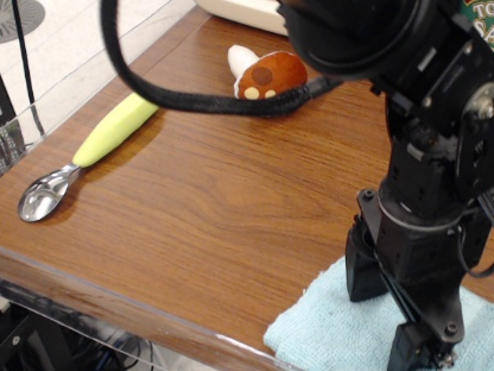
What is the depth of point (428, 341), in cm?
34.4
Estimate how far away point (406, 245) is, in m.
0.329
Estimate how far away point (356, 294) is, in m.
0.416
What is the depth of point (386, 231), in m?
0.347
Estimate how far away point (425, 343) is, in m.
0.344
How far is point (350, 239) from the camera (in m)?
0.389
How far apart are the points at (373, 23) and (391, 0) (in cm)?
0.8
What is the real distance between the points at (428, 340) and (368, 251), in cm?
6.6
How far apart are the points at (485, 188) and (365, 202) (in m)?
0.086
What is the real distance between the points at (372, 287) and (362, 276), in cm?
1.5
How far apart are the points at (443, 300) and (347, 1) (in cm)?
18.6
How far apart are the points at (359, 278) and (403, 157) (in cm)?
11.6
